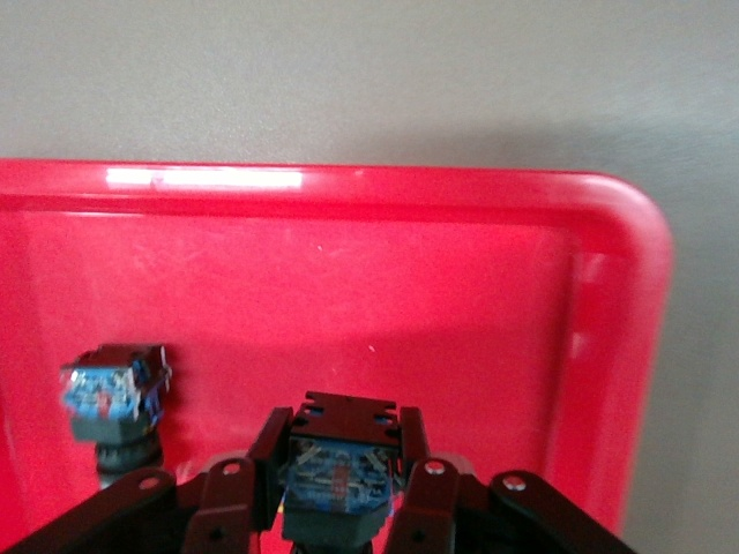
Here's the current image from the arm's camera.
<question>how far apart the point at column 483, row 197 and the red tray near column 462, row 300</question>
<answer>2.3 inches.</answer>
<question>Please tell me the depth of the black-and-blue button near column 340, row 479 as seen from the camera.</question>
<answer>5.2 inches.</answer>
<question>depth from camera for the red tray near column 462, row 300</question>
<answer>8.2 inches.</answer>
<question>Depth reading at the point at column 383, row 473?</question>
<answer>5.2 inches.</answer>
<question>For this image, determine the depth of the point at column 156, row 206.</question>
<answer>7.7 inches.</answer>
